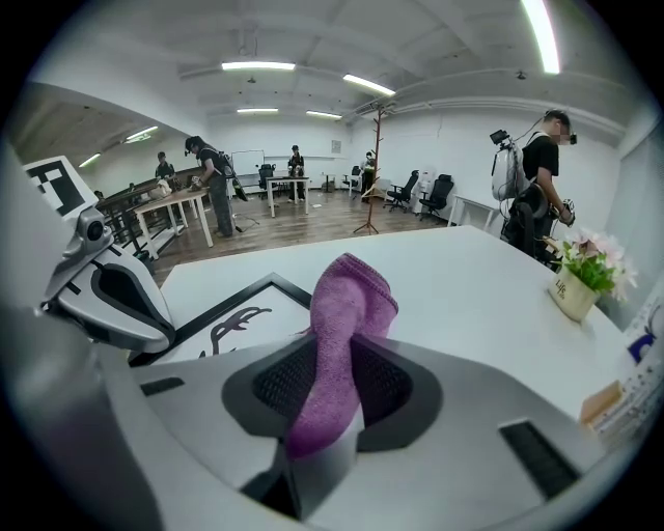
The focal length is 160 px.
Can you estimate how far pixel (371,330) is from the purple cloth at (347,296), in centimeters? around 3.7 centimeters
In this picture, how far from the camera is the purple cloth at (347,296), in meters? around 0.122 meters
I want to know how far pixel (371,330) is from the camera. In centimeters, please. around 12.2 centimeters
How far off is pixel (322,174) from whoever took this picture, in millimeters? around 5854 millimeters
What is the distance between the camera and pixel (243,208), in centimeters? around 375.9 centimeters
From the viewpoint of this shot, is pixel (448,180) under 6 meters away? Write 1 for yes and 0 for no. 1
